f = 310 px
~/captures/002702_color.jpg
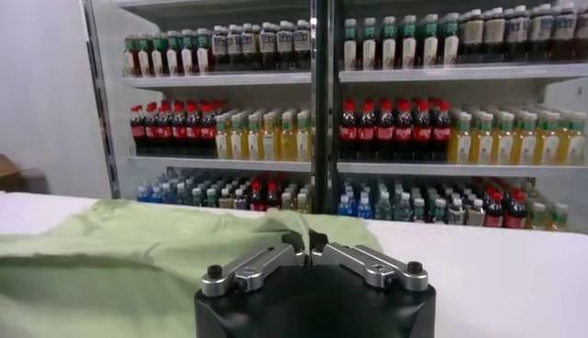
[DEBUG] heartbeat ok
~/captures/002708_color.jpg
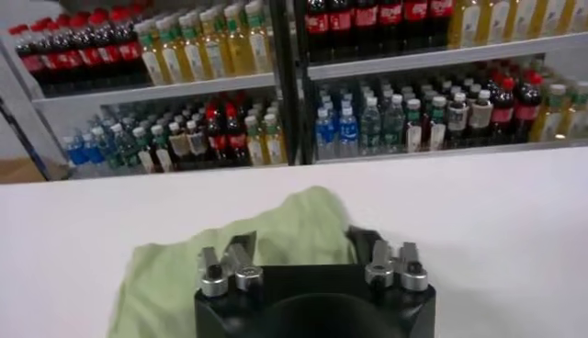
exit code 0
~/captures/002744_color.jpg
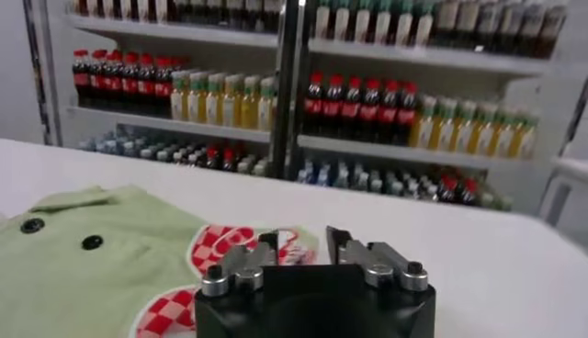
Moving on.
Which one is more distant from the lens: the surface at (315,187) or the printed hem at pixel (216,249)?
surface at (315,187)
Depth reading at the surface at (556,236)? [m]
0.38
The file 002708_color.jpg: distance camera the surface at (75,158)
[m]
1.17
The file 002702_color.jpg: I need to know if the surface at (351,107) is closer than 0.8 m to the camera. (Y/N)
N
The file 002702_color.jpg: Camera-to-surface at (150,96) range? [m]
1.73
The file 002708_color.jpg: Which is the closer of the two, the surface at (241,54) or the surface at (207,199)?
surface at (207,199)
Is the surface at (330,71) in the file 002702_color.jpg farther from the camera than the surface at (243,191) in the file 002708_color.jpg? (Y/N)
Y
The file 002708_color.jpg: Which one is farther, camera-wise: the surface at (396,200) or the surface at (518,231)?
surface at (396,200)
